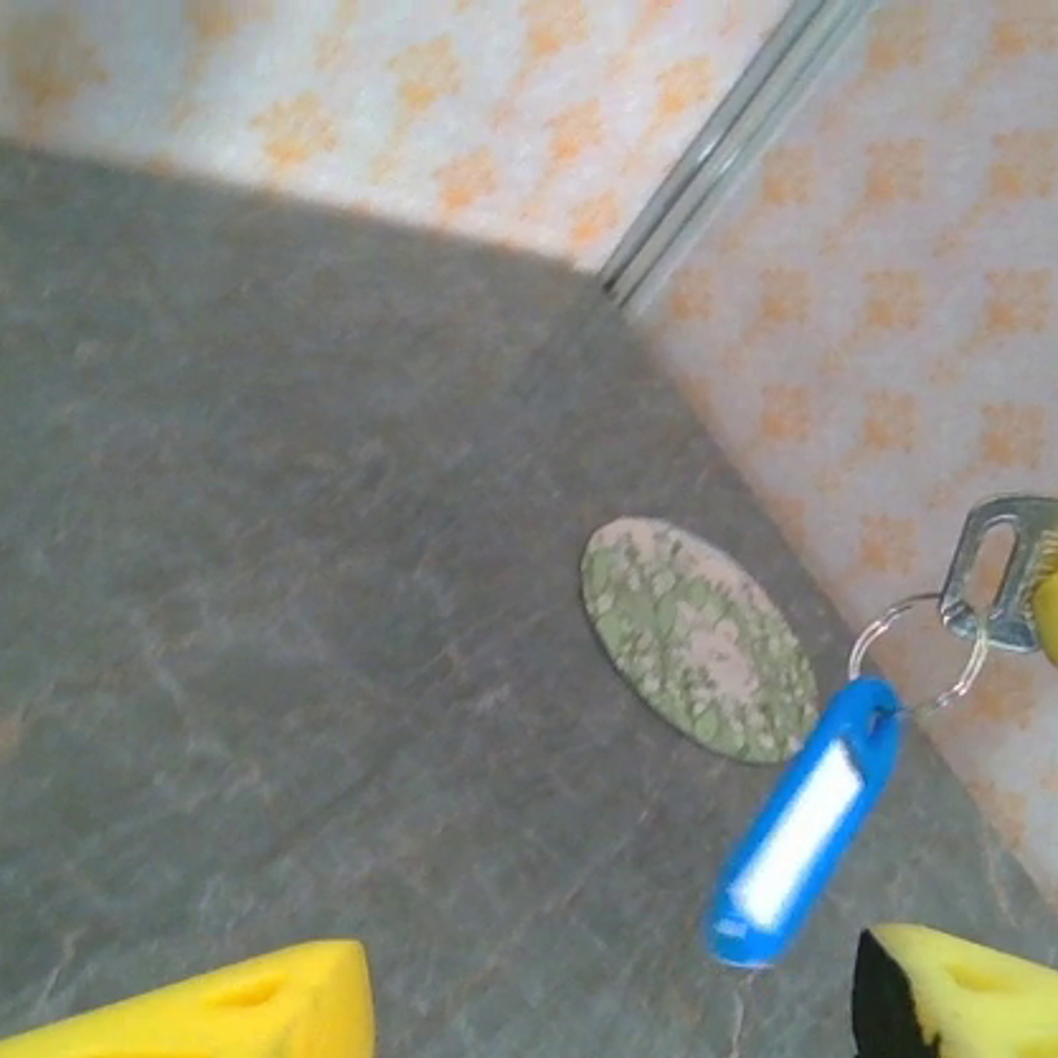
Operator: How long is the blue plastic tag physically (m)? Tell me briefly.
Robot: 0.050 meters or so.
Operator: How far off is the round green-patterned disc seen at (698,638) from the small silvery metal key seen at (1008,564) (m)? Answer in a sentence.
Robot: The distance is about 0.442 meters.
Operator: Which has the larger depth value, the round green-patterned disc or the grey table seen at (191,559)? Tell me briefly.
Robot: The round green-patterned disc, by depth.
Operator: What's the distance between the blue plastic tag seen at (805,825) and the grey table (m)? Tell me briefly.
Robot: roughly 0.343 meters
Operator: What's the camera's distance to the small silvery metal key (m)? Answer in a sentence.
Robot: It's about 0.162 meters away.
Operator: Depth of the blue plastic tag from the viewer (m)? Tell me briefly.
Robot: About 0.144 meters.
